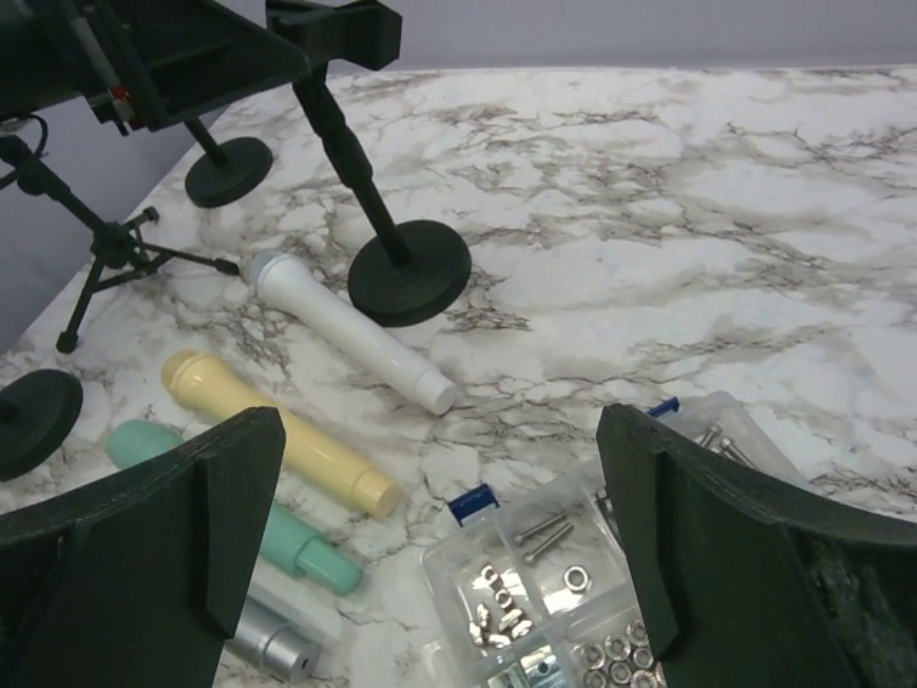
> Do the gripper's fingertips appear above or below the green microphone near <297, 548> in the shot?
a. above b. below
a.
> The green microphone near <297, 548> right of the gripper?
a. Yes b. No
b.
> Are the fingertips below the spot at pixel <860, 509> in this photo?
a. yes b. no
b.
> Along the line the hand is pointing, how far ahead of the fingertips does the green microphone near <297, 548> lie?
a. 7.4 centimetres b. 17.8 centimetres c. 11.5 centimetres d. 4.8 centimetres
d.
